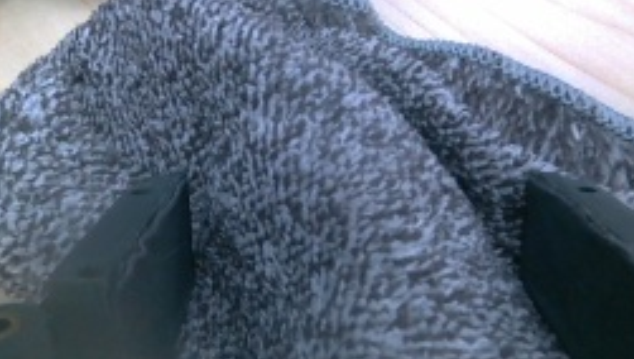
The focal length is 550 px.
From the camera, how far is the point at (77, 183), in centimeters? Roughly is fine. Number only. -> 10
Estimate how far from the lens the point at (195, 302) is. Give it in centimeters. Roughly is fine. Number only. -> 9
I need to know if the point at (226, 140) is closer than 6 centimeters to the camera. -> No
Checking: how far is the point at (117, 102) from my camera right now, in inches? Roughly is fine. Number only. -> 4
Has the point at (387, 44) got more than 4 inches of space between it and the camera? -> Yes
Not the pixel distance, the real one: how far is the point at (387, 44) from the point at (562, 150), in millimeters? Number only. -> 46
